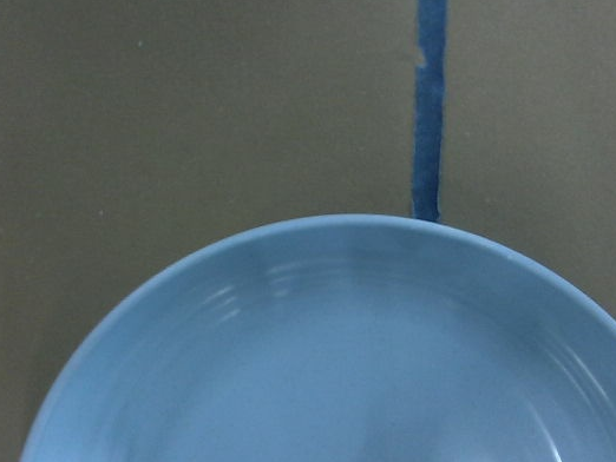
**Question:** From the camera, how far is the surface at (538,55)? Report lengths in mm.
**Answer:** About 176 millimetres from the camera.

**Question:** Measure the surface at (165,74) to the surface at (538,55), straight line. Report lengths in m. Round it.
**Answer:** approx 0.12 metres

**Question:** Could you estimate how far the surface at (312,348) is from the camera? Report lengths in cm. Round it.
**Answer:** 17 centimetres, roughly.

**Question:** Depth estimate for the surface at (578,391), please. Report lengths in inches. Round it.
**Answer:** 6 inches, roughly.

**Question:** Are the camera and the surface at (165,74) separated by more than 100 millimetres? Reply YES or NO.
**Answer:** YES

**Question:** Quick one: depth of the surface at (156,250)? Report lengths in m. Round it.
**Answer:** About 0.18 metres.

